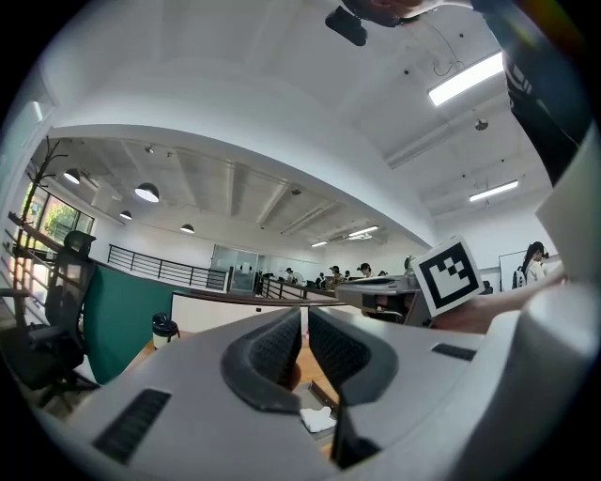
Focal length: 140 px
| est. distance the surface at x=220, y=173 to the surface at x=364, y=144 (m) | 3.56 |
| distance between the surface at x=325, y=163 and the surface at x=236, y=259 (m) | 5.38 |
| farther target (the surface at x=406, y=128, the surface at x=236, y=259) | surface at x=236, y=259 |
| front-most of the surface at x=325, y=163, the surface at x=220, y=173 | surface at x=325, y=163 |
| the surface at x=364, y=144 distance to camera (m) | 2.05 |
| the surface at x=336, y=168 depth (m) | 1.52 |
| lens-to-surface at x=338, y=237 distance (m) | 5.24 |
